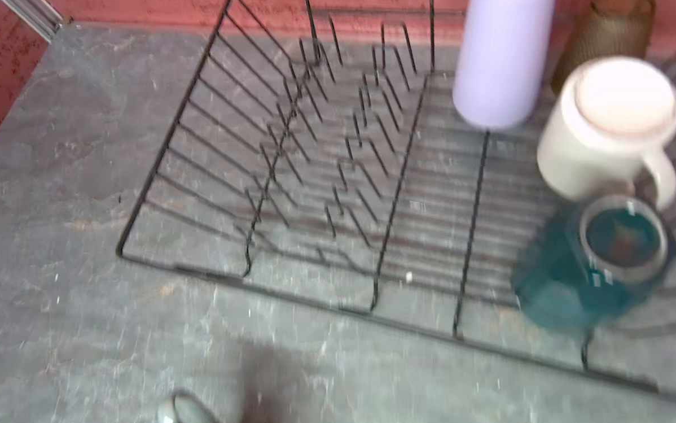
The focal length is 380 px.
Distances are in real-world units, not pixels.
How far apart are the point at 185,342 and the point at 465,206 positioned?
1.061 ft

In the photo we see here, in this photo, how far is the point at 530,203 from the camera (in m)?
0.368

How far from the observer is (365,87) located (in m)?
0.476

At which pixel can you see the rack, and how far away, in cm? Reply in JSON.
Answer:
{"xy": [329, 171], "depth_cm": 44.4}

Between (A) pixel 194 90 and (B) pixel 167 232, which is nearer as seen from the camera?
(B) pixel 167 232

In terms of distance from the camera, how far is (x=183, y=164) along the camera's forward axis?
51.0 cm

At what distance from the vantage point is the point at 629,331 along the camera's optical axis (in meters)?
0.305

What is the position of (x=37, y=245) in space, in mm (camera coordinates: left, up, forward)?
(383, -43, 518)

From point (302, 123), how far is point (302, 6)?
163 mm

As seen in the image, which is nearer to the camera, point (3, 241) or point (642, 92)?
point (642, 92)

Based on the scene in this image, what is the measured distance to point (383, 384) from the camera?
1.120ft

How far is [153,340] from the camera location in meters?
0.421

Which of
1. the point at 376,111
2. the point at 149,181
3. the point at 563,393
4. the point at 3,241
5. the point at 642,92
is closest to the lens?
the point at 642,92

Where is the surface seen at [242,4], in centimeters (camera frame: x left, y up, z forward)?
(13.3, 27.4, 57.2)

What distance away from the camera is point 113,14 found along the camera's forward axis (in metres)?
0.685

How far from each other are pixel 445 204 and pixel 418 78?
0.521 feet

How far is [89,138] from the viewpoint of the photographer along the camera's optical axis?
572 mm

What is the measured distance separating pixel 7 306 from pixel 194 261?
250 millimetres
